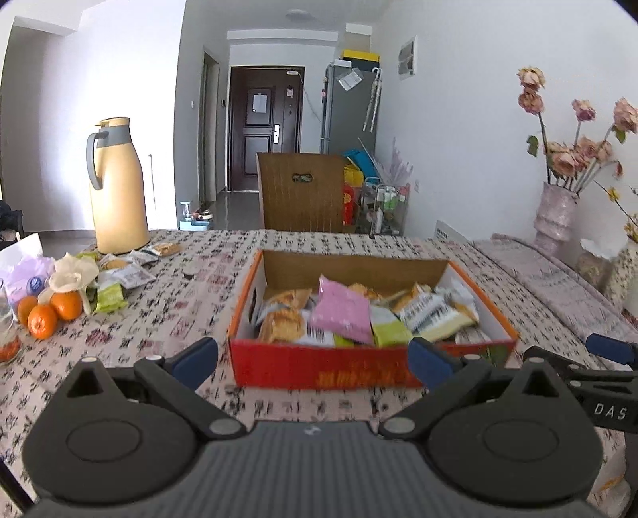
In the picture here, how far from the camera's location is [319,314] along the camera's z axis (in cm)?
33.0

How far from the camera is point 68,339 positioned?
1.028ft

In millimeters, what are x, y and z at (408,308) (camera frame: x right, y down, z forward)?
(119, 52, 359)

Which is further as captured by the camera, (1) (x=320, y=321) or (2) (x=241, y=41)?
(2) (x=241, y=41)

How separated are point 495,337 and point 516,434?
0.340 meters

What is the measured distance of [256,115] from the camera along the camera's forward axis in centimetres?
424.9

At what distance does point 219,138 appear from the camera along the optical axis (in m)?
3.902

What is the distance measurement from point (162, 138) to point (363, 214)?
1955 mm

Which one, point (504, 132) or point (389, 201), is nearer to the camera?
point (504, 132)

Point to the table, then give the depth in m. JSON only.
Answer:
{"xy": [179, 319], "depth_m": 0.398}

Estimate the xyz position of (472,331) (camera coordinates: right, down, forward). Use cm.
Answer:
(19.8, 8.0, 32.9)

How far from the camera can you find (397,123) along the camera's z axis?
2.269m

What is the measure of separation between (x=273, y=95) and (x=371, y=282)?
15.110ft

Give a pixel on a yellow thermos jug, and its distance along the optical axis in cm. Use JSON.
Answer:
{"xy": [116, 187], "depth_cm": 52.9}

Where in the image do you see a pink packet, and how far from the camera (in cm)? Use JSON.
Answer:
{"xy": [342, 314], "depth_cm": 33.5}

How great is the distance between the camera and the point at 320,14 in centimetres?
280.4

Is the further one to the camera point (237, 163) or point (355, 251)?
point (237, 163)

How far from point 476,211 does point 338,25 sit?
11.886 ft

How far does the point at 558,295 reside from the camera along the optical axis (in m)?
0.512

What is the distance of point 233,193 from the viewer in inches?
172.34
